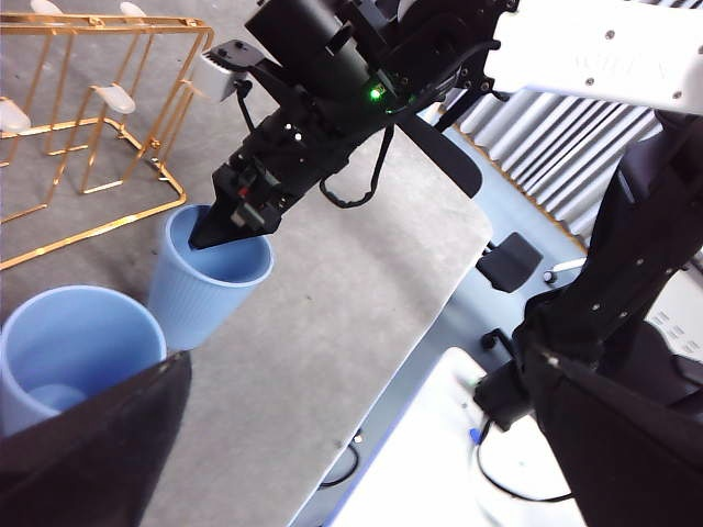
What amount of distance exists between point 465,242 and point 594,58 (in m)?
0.56

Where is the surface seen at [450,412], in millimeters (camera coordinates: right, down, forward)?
(105, 171, 577)

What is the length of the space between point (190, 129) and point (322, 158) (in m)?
0.35

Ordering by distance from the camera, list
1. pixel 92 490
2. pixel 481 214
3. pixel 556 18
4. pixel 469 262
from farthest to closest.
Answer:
pixel 481 214
pixel 469 262
pixel 556 18
pixel 92 490

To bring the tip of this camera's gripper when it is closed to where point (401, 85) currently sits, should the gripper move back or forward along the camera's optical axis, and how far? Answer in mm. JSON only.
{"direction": "forward", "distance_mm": 171}

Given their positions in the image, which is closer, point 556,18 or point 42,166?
point 556,18

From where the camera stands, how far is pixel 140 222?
0.49 metres

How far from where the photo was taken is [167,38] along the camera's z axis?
72.4 cm

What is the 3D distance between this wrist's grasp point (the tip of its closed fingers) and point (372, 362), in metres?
0.43

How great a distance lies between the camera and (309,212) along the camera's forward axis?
0.66m

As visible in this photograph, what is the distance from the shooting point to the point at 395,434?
513mm

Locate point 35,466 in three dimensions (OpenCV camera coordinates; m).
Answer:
(-0.051, 0.032, 0.078)

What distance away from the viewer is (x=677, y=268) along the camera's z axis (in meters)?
0.45

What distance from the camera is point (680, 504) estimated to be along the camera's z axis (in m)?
0.08

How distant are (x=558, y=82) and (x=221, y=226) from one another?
0.26m

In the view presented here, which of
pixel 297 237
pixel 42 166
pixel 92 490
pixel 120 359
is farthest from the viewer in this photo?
pixel 297 237

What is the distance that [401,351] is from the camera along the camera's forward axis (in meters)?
0.59

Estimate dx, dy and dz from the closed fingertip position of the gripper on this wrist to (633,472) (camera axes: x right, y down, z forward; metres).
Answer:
(0.050, 0.011, -0.042)

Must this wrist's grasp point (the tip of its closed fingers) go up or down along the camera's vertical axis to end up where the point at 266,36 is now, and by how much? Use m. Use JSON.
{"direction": "up", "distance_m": 0.161}

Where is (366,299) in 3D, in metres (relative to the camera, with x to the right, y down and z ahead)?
(0.008, 0.043, 0.612)

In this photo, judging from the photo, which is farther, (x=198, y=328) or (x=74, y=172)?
(x=74, y=172)

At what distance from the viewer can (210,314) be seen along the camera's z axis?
0.40m

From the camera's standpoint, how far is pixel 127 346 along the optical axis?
1.084 feet

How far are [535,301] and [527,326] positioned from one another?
4.1 cm

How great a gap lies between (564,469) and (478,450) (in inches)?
18.85

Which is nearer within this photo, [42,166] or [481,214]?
[42,166]

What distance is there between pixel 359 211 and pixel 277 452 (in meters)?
0.39
